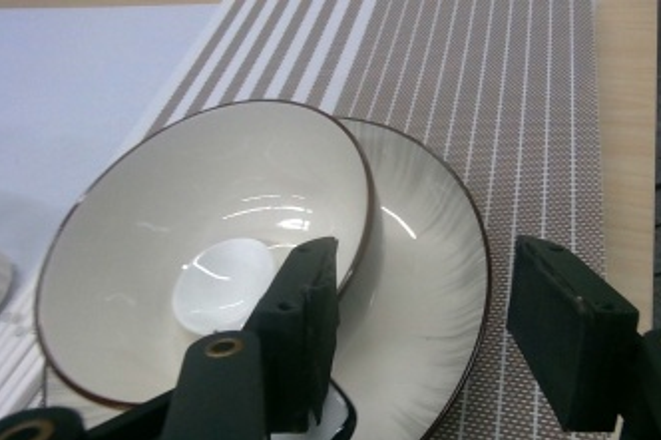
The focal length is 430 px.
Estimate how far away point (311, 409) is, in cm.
7.6
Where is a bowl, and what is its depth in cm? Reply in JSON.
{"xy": [247, 182], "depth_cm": 18.4}
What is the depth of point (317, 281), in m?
0.083
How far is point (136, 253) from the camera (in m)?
0.169
